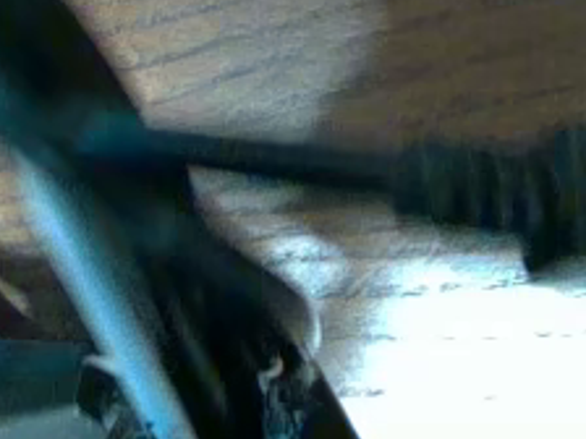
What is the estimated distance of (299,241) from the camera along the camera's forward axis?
12.2 cm

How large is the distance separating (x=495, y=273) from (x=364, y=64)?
32 millimetres

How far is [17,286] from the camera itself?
0.461 ft

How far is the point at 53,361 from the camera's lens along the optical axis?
0.12 metres

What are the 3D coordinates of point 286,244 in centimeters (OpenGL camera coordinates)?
(-0.1, -0.3, -12.3)

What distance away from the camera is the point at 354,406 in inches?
5.06

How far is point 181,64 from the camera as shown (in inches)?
4.66

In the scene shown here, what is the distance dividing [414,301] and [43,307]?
61 millimetres

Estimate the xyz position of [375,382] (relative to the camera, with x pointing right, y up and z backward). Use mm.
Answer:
(11, -23, -126)

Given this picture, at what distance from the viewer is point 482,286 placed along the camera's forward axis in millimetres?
116

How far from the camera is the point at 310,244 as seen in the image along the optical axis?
0.12m

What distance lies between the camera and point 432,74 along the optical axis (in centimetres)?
10.8

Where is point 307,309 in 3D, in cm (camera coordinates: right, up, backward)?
(0.2, -1.3, -12.4)

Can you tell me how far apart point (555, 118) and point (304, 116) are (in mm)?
32

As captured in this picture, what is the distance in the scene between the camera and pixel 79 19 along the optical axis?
0.12 m
